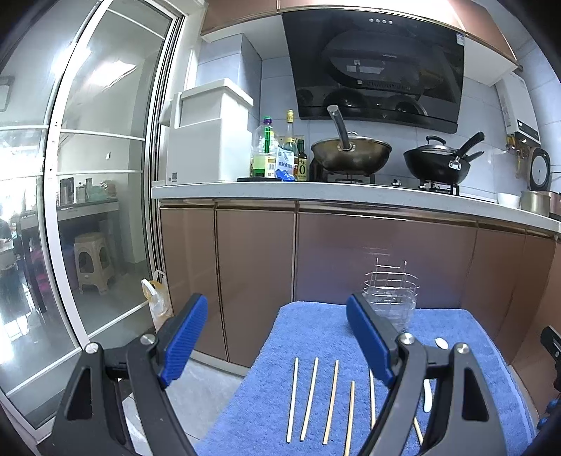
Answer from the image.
When you look at this picture and think about how far things are from the camera, which would you say is nearer, the spot at pixel column 255, row 85 or the spot at pixel column 160, row 199?
The spot at pixel column 160, row 199
what depth is the spot at pixel column 172, row 141 at
(in cm) Roughly is fine. Spell it out.
Sixty-five centimetres
How far are the spot at pixel column 160, row 199 and the spot at pixel column 443, row 122 from each other? (in cm) Roughly is fine. Spell it out.
One hundred thirty-six centimetres
What distance separates the spot at pixel column 345, row 415 from the spot at pixel column 433, row 204? (in cm) Roughly is fine. Spell it out.
Fifty-two centimetres
camera to the spot at pixel column 363, row 203 distance pls
(in cm) Roughly is fine. Spell it out.
Fifty-two centimetres
